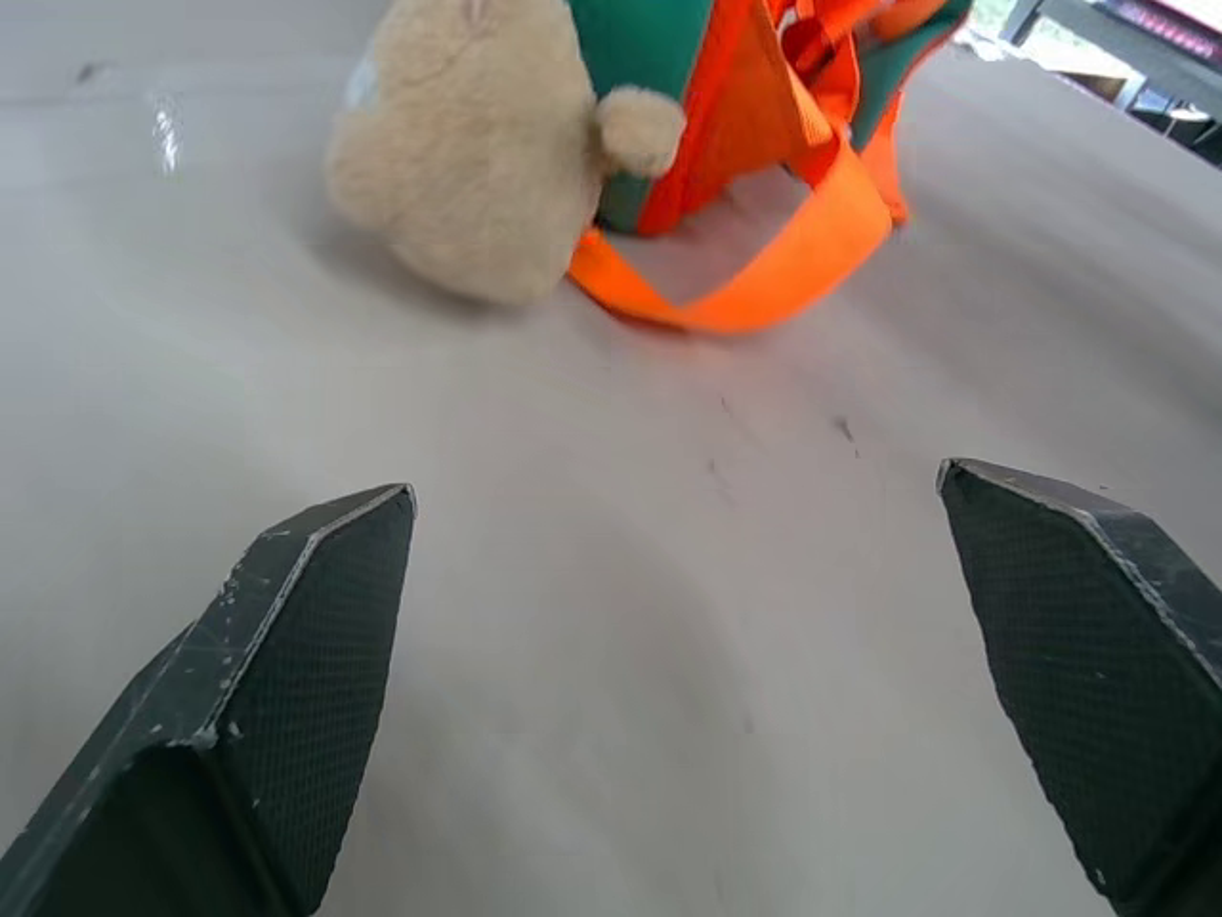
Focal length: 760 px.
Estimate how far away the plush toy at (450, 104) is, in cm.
17.3
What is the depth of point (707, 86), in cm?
20.3
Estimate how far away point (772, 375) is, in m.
0.22
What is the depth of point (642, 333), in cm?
21.4
